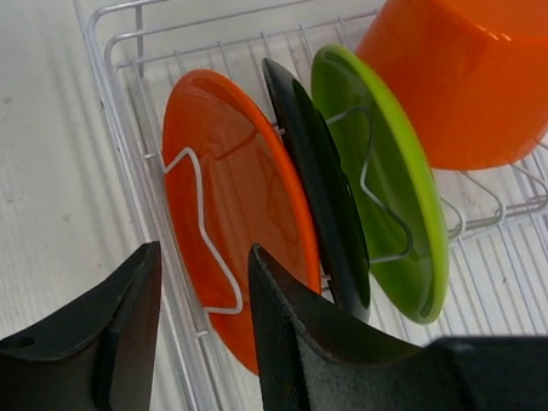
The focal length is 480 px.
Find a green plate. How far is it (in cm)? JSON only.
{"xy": [412, 280], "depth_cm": 24.1}
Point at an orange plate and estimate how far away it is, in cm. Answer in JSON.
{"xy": [253, 195], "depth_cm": 19.5}
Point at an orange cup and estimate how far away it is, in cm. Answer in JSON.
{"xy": [475, 41], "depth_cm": 22.0}
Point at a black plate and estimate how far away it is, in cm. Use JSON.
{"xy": [308, 141], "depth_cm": 19.8}
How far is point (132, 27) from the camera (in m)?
0.327
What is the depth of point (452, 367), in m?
0.032
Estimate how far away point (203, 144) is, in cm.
22.5
